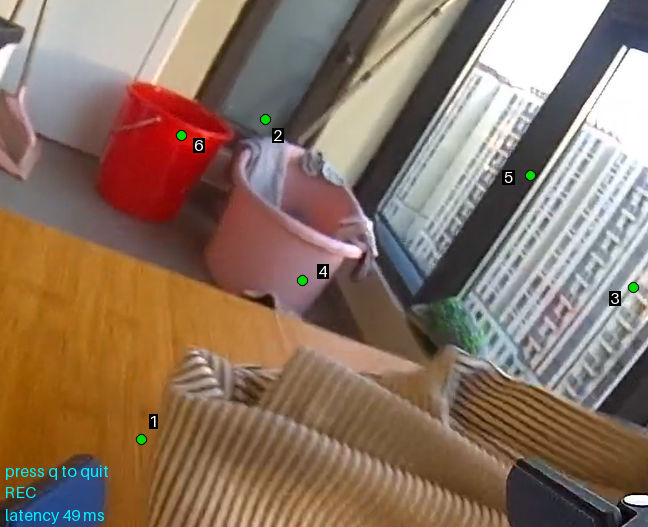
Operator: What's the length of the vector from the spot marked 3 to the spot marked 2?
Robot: 4.2 feet.
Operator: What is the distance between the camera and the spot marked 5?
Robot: 4.8 feet.
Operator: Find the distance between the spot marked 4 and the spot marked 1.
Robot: 4.3 feet.
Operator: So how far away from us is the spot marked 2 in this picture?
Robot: 6.6 feet.
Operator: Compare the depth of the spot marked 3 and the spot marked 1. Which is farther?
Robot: The spot marked 3.
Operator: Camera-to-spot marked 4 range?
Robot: 5.1 feet.
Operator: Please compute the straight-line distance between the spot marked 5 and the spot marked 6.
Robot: 2.9 feet.
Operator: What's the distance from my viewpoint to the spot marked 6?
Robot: 5.2 feet.
